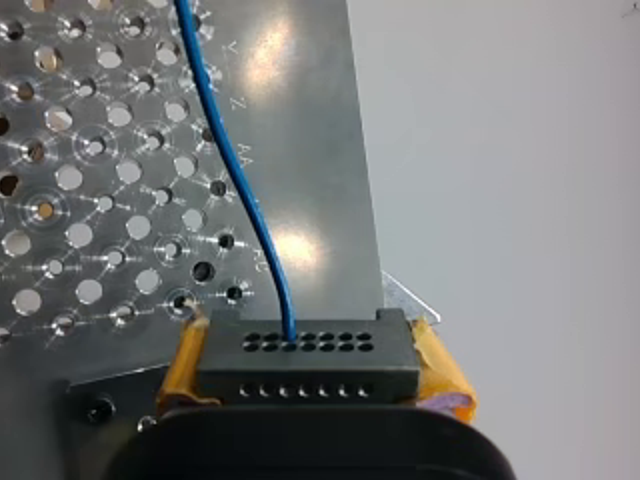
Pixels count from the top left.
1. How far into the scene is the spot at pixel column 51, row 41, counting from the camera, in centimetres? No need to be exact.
20 centimetres
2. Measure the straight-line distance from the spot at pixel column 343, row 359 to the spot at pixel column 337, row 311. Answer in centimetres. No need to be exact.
13 centimetres
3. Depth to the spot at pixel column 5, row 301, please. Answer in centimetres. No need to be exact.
20 centimetres
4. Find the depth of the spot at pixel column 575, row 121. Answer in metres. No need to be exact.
0.30 metres
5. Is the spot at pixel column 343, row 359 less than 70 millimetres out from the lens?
No
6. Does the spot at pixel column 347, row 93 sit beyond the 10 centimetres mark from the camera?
Yes
